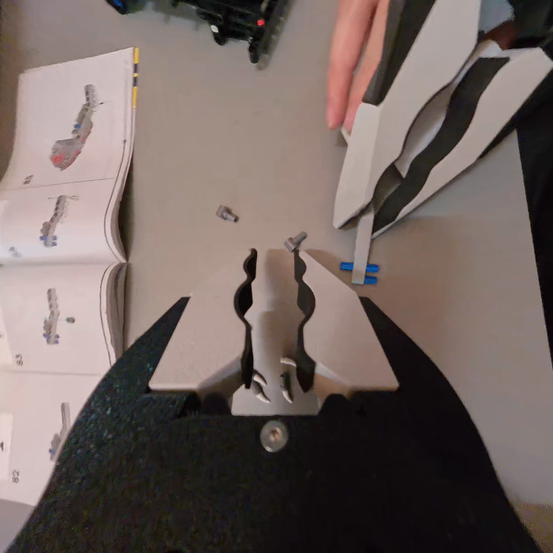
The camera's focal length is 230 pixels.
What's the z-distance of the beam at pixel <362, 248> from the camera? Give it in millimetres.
149 millimetres.
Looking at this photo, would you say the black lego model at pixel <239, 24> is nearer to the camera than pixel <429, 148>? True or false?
False.
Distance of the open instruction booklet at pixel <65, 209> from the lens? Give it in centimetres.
18.7 centimetres.
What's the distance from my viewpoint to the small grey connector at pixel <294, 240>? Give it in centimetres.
16.6 centimetres.
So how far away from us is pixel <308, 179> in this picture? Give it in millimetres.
173 millimetres.
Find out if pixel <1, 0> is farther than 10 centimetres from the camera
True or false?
True.
